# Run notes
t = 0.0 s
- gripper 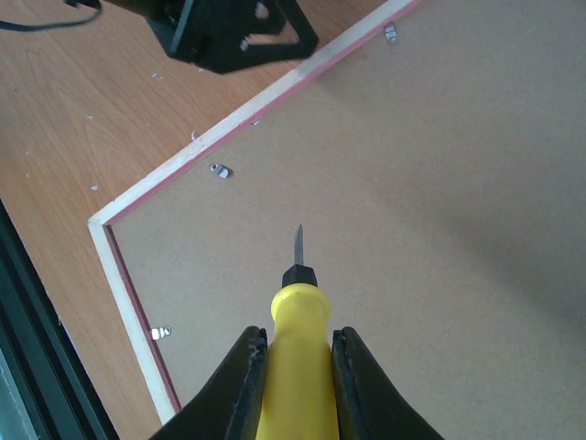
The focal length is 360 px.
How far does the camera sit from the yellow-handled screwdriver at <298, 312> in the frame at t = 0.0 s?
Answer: 10.4 cm
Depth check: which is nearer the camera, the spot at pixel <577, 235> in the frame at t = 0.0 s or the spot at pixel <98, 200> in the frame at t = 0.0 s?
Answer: the spot at pixel <577, 235> in the frame at t = 0.0 s
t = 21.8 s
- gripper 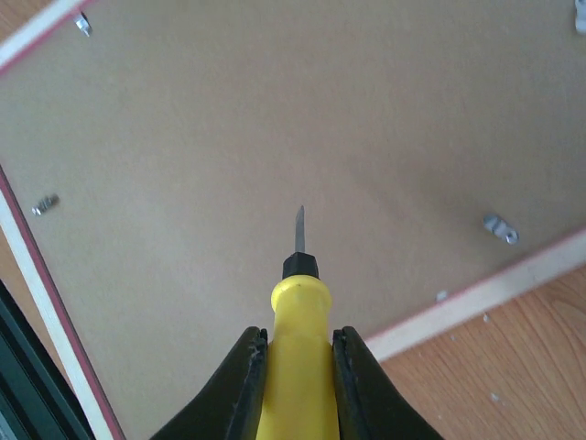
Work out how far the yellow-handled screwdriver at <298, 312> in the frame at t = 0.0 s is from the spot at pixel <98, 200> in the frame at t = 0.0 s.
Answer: 31.1 cm
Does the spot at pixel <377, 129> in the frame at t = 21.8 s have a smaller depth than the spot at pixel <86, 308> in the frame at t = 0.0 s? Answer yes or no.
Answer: yes
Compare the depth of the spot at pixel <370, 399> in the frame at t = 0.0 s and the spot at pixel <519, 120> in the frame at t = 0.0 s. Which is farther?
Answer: the spot at pixel <519, 120> in the frame at t = 0.0 s
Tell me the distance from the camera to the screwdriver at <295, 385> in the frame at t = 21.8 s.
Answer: 8.0 cm
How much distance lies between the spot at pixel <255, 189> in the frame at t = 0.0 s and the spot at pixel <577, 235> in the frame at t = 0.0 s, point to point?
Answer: 22.4 cm
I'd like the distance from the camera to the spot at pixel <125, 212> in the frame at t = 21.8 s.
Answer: 26.1 cm
